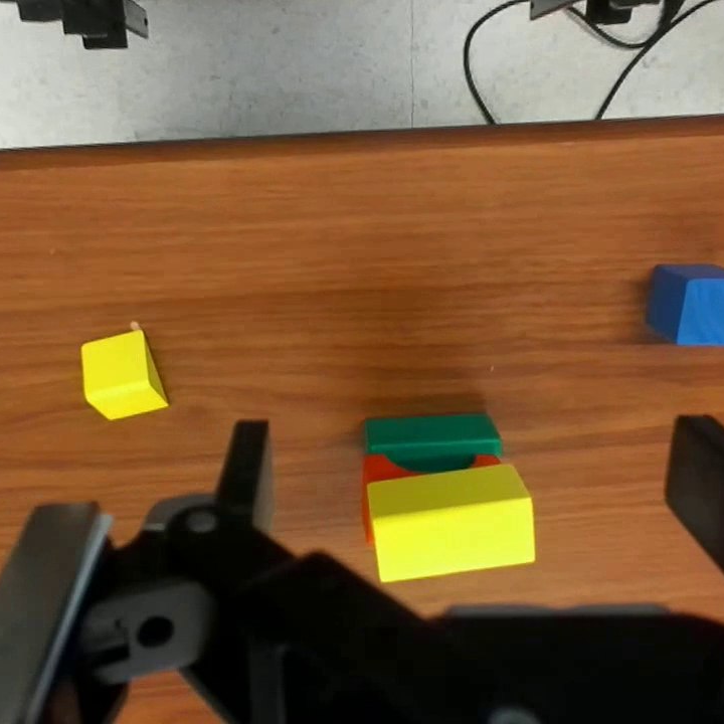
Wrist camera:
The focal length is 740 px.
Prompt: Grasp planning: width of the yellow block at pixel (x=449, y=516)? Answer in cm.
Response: 3.8 cm

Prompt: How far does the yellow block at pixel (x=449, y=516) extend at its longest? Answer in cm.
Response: 6.0 cm

